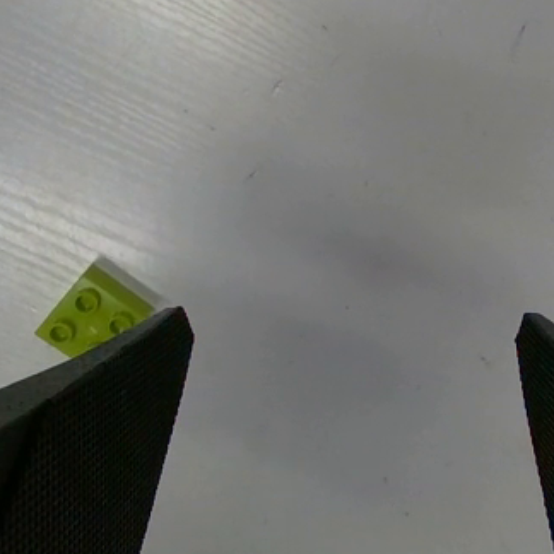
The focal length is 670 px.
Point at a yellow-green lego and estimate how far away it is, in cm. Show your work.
Pixel: (100, 306)
Opposite edges: (66, 353), (124, 285)
Size in pixels = √((124 - 66)² + (353 - 285)²) = 89 px
True size ≈ 3.5 cm
Distance = focal length × true size / size in pixels = 670 × 3.5 / 89 = 26.3 cm
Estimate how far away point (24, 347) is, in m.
0.28
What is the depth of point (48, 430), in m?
0.09
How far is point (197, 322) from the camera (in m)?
0.29
